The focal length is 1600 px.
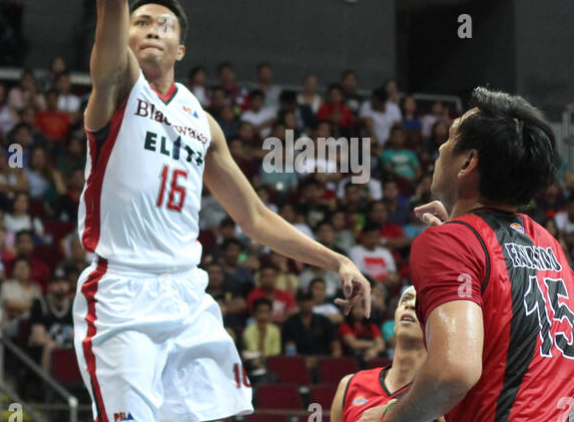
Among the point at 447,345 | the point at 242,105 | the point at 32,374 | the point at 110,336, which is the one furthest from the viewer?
the point at 242,105

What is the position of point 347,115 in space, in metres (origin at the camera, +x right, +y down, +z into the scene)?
(0.66, -1.03, 17.20)

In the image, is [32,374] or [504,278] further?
[32,374]

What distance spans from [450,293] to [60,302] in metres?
8.77

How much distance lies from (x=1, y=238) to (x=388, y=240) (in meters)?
3.61

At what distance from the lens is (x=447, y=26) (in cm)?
2303

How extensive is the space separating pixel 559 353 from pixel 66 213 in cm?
1068

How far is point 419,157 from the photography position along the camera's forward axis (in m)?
17.1

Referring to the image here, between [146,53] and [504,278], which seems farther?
[146,53]

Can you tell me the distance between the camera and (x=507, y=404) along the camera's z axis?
393cm

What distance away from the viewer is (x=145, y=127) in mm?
5481

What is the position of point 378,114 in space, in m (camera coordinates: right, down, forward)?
(1.02, -1.08, 17.78)

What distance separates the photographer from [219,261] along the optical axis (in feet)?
44.6

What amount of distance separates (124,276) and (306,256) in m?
0.71

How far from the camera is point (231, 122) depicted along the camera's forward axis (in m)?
16.4

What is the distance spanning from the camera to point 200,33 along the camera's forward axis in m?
20.9

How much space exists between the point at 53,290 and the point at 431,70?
11.9 m

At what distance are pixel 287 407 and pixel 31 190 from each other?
365 centimetres

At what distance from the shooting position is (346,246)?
47.5ft

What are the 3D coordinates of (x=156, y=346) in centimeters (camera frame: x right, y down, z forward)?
(-44, 45, 536)

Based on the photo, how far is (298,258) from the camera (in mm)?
5610

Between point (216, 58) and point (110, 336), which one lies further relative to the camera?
point (216, 58)

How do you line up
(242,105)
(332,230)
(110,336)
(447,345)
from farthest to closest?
(242,105)
(332,230)
(110,336)
(447,345)
